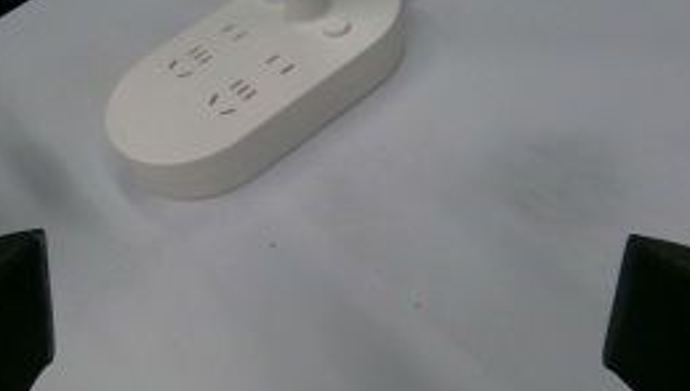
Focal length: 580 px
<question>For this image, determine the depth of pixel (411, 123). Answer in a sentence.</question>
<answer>Pixel (411, 123) appears at a camera distance of 300 mm.</answer>
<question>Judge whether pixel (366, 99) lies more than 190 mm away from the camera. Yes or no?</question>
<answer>Yes</answer>
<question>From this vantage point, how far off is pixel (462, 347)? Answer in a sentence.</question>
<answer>Relative to the camera, pixel (462, 347) sits at a depth of 227 mm.</answer>
